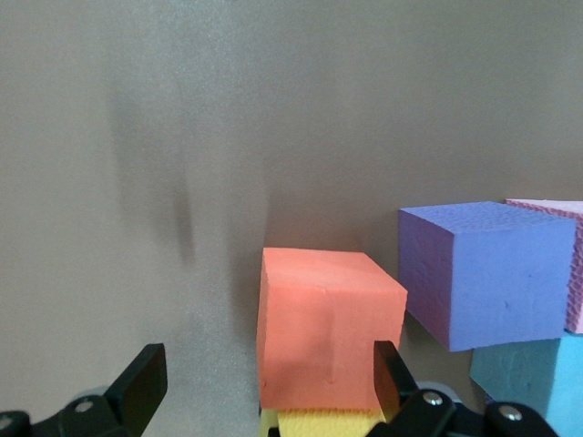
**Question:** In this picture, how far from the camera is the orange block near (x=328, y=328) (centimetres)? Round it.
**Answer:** 15 cm or so.

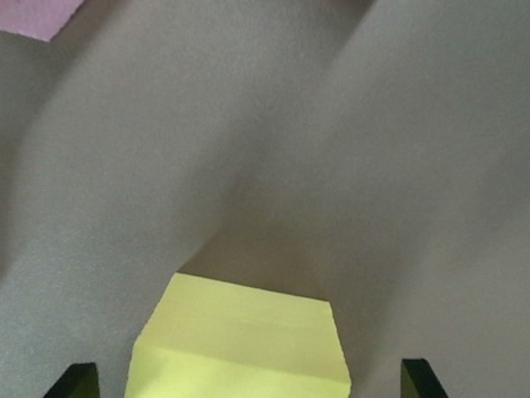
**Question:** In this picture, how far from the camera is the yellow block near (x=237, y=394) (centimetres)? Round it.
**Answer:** 14 cm or so.

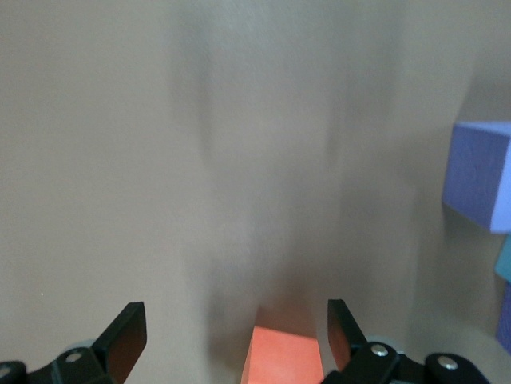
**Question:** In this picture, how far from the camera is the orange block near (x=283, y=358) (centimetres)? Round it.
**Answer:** 25 cm or so.

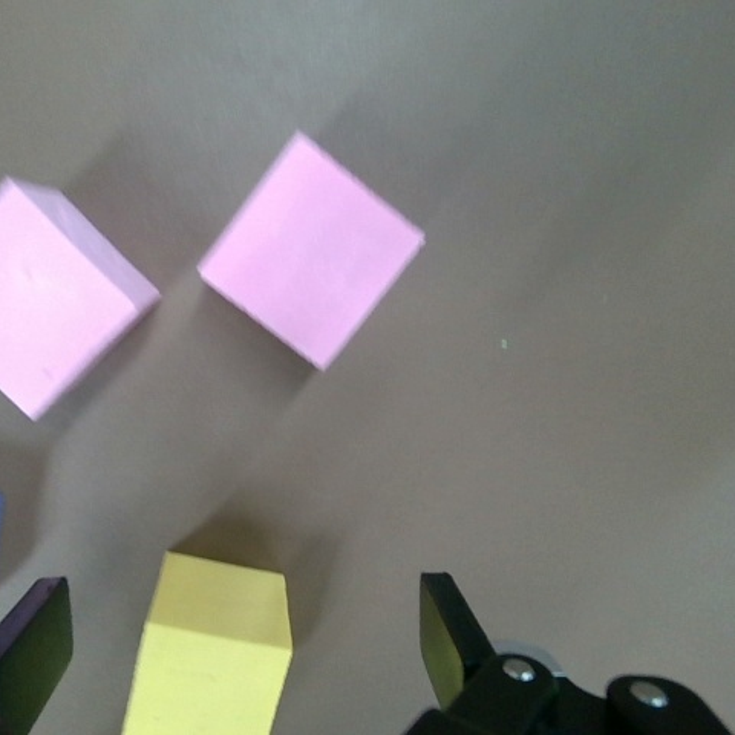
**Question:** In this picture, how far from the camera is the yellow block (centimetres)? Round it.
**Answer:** 24 cm or so.

